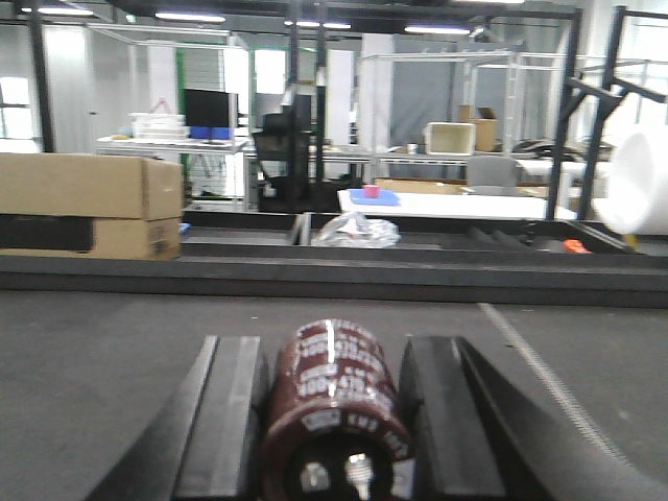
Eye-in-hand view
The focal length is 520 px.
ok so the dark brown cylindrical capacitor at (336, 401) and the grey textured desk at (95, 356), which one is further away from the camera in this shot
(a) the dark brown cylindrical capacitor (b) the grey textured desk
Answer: b
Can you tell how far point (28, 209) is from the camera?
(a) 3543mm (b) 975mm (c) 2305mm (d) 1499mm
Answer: b
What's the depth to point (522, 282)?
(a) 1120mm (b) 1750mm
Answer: a
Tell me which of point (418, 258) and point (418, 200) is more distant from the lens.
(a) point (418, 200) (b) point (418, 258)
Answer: a
